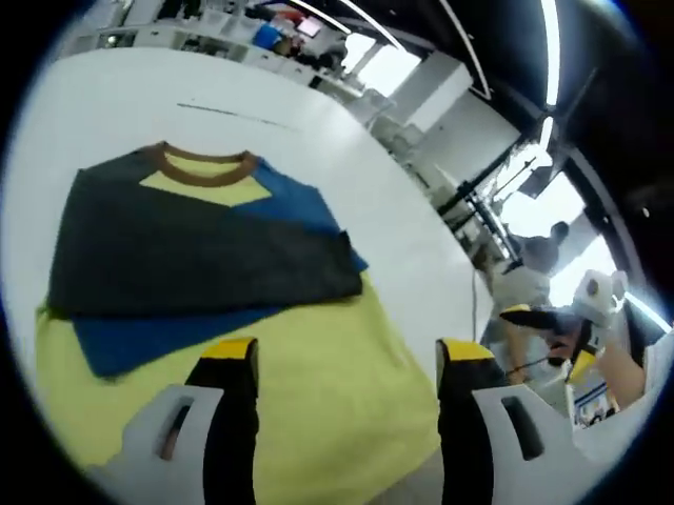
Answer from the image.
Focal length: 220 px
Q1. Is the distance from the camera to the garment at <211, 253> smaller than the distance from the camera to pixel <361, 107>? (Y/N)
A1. Y

